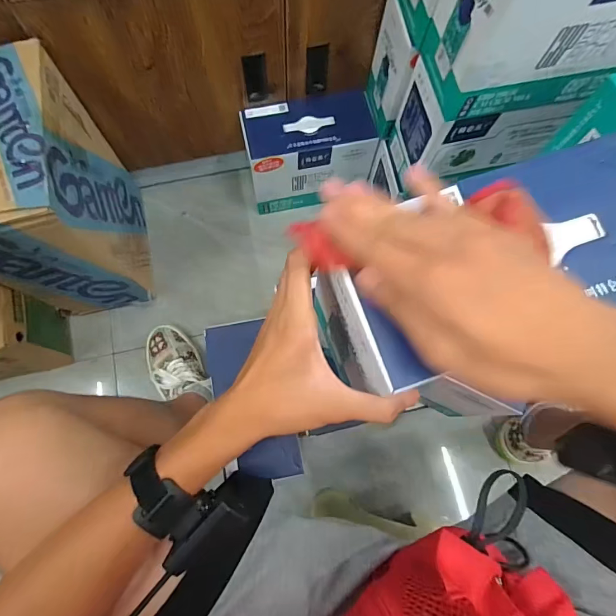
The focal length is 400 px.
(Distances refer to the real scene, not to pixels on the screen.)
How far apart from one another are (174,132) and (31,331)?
1.570ft

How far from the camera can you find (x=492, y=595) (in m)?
0.360

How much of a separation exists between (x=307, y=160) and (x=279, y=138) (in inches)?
3.48

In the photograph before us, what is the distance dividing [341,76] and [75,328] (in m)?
0.765

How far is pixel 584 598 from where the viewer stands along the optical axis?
0.391m

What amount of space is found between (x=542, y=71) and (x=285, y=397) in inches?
20.71

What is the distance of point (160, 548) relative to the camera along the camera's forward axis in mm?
351

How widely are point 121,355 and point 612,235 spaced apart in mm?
866

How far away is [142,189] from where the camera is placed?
951 millimetres

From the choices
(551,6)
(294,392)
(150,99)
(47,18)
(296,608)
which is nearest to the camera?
(294,392)

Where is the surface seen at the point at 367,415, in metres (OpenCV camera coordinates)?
(0.043, 0.079, 0.290)

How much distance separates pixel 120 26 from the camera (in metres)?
0.597

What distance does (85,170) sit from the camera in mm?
660

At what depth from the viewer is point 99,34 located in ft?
1.972

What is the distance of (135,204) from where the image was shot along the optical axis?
87.7 cm

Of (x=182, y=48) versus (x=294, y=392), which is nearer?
(x=294, y=392)

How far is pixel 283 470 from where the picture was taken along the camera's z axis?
2.030 feet

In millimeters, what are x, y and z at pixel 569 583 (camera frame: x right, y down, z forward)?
(260, 276, 402)

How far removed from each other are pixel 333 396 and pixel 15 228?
523mm

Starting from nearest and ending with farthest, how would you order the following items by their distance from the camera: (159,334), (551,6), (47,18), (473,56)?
(551,6), (473,56), (47,18), (159,334)

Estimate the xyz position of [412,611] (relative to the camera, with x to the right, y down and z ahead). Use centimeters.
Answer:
(8.5, 25.0, 32.7)

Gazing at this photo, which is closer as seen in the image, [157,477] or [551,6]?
[157,477]

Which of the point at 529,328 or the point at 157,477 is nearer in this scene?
the point at 529,328
